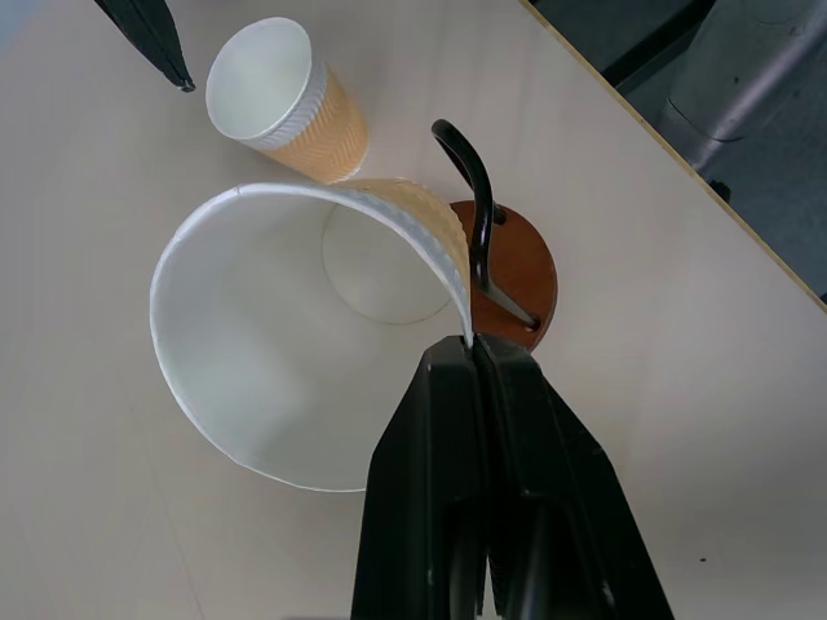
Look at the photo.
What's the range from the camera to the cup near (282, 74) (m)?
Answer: Around 0.27 m.
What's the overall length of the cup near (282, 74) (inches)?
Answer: It comes to about 4 in.
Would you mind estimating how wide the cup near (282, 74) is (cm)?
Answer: About 6 cm.
